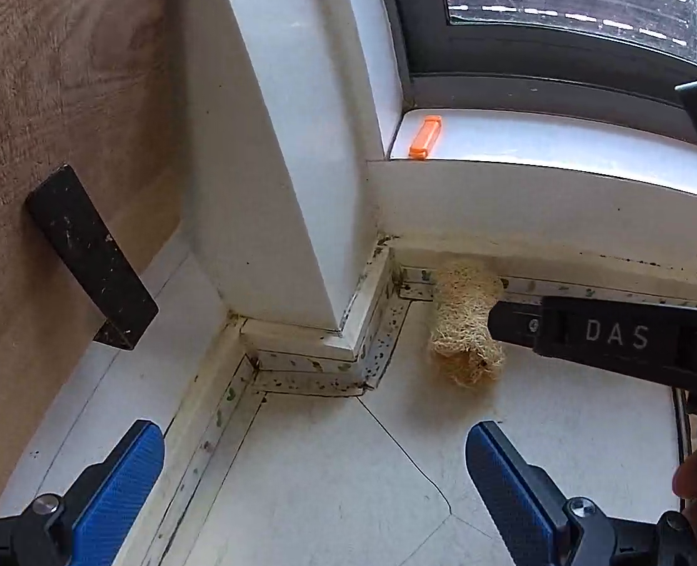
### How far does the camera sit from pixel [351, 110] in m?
approx. 0.244 m

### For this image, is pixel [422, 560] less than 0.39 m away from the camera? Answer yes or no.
yes

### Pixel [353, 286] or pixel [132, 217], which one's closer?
pixel [132, 217]

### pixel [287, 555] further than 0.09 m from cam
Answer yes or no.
yes

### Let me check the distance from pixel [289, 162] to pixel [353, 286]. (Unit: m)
approx. 0.120 m

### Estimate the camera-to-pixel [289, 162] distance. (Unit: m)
approx. 0.179 m

